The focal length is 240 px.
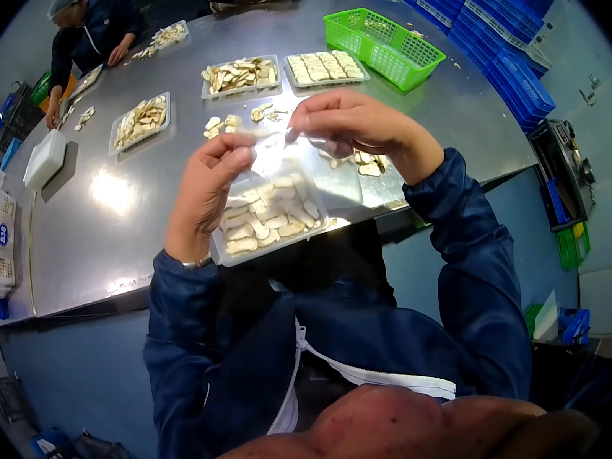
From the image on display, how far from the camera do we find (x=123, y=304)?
33.26 inches

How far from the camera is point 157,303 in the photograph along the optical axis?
25.7 cm

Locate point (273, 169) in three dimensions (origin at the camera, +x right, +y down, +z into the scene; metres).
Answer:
(-0.066, -0.121, 0.461)

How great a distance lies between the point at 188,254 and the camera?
0.26 metres

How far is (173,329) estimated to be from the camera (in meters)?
0.26

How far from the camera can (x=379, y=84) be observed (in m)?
0.55

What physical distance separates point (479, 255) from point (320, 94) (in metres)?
0.26

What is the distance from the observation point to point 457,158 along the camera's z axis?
0.757 ft

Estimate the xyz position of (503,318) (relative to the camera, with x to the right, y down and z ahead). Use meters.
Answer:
(0.208, 0.094, 0.168)

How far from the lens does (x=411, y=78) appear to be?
1.628 feet

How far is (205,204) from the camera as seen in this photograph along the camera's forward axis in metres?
0.24

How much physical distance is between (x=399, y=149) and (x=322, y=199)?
0.21 meters

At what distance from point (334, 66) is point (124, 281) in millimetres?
746

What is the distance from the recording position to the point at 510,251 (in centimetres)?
23.0

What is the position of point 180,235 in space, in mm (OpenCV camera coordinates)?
(-148, 7, 250)

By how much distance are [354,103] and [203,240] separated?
0.24m
